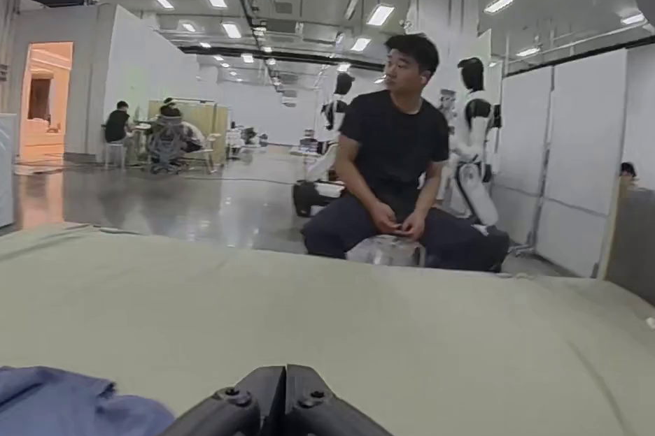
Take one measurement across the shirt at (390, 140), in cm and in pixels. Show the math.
Physical span ≈ 42.7 cm
Opposite edges: (348, 108), (427, 168)
Span in pixels = sqrt((427 - 348)^2 + (168 - 108)^2) = 99 px
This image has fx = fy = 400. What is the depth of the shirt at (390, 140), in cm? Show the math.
Distance from the camera = focal length * physical span / span in pixels = 400 * 42.7 / 99 = 172.5 cm
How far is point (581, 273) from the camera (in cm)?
248.5
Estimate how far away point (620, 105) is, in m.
2.093
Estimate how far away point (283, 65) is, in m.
7.178
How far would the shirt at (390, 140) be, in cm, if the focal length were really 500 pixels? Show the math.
Distance from the camera = focal length * physical span / span in pixels = 500 * 42.7 / 99 = 215.7 cm
